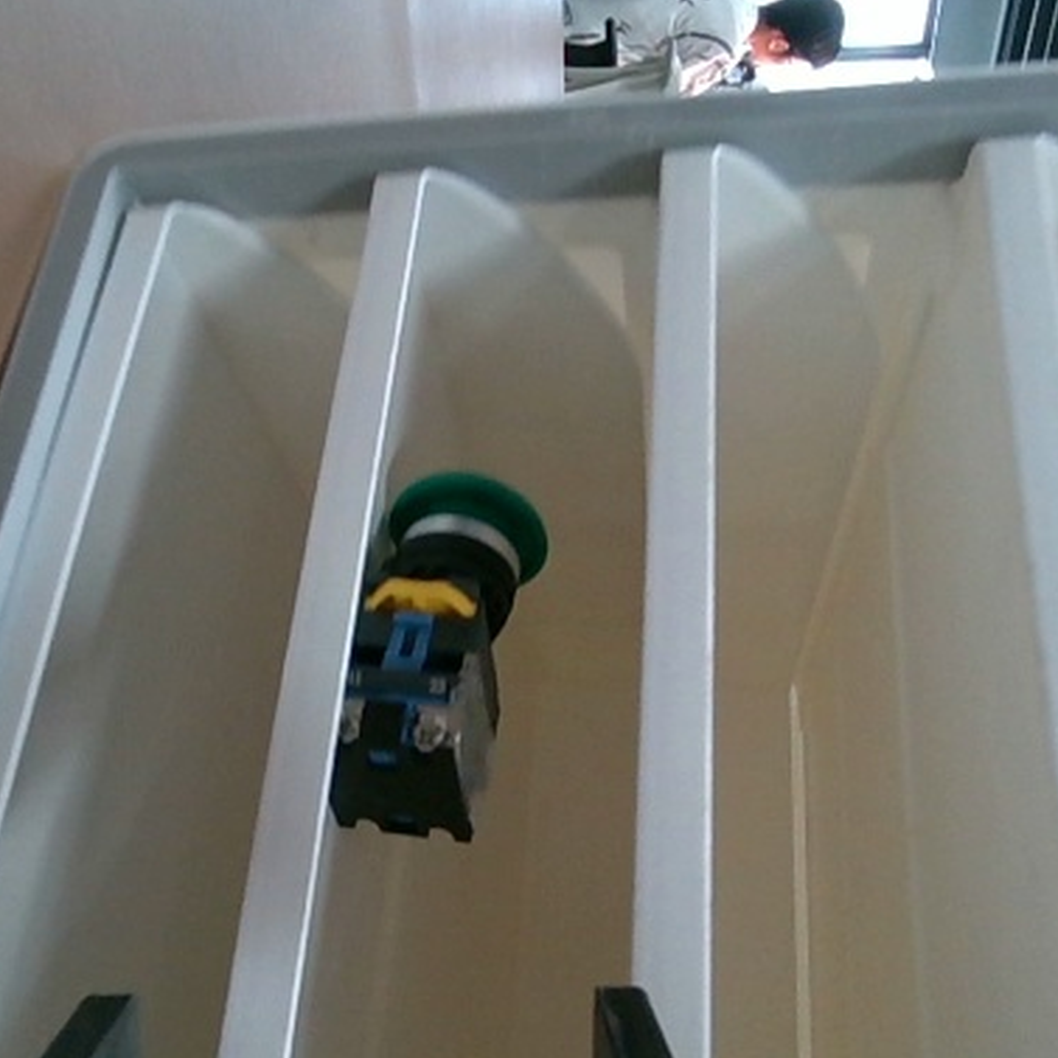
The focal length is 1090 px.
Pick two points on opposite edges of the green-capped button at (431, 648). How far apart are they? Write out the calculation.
Physical size ≈ 8.1 cm
Edge pixels: (383, 832), (478, 476)
Apparent size = √((478 − 383)² + (832 − 476)²) = 368 px
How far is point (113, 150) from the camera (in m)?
0.268
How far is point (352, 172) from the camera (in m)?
0.262
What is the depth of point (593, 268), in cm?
27.9
